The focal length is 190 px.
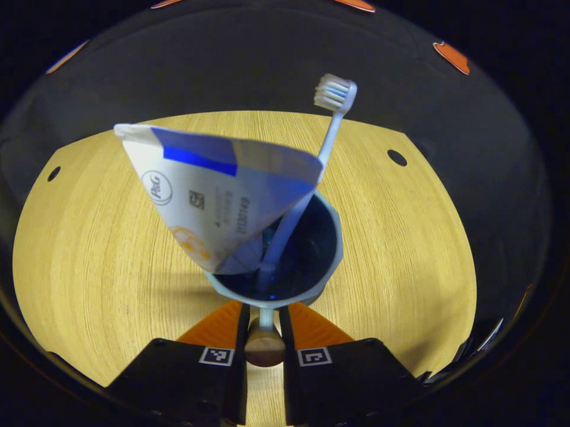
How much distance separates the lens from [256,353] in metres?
0.068

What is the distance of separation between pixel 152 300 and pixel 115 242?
0.136 meters

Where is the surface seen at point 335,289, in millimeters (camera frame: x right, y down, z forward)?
(75, 121, 246)

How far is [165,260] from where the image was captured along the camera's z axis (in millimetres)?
227

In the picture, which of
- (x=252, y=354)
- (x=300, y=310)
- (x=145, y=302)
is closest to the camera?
(x=252, y=354)

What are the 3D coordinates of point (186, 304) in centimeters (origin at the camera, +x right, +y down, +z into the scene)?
(-12.8, 13.9, 20.1)

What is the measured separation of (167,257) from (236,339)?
0.701 ft

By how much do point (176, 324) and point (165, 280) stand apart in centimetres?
7.5

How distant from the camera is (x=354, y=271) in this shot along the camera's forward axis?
0.264 metres

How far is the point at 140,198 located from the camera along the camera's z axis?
0.267m

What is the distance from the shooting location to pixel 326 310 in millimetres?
227

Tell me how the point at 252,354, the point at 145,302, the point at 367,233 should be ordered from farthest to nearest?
1. the point at 367,233
2. the point at 145,302
3. the point at 252,354

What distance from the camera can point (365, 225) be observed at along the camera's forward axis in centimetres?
30.9

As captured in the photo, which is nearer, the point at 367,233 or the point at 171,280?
the point at 171,280

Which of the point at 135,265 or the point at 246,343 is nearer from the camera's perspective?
the point at 246,343

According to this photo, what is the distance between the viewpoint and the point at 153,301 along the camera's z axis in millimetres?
190

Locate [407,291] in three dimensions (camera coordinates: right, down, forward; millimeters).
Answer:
(220, 150, 256)

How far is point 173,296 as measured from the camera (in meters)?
0.202

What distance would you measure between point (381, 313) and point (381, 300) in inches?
0.98

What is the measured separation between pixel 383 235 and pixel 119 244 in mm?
454

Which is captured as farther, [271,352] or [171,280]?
[171,280]

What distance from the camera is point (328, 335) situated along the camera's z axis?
0.256 ft

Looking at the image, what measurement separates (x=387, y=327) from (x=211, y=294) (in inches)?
11.01
